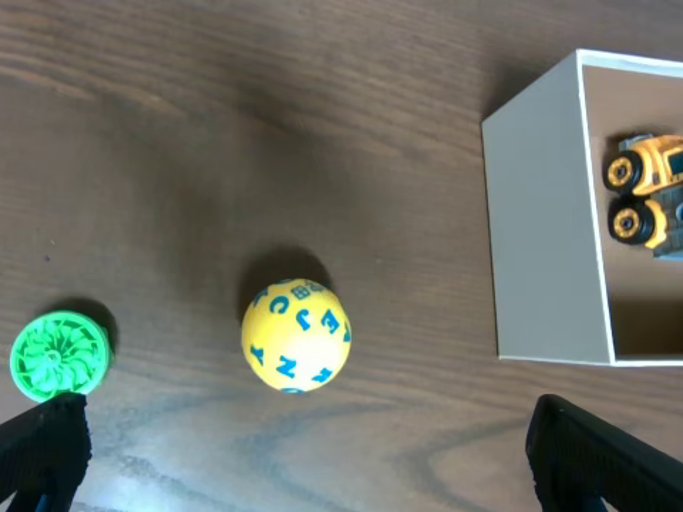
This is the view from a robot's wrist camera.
<question>At what distance from the camera does the yellow ball at pixel column 296, row 332 appear (mm)? Use a full sentence.</question>
<answer>The image puts the yellow ball at pixel column 296, row 332 at a depth of 250 mm.</answer>
<question>At what distance from the camera does the green disc at pixel column 60, row 350 appear (mm)? Use a full sentence.</question>
<answer>The image puts the green disc at pixel column 60, row 350 at a depth of 258 mm.</answer>
<question>How far do I need to slide sideways to line up with the green disc at pixel column 60, row 350 (mm)? Use a full sentence.</question>
<answer>The side offset from the fingertips to the green disc at pixel column 60, row 350 works out to 135 mm to the left.</answer>
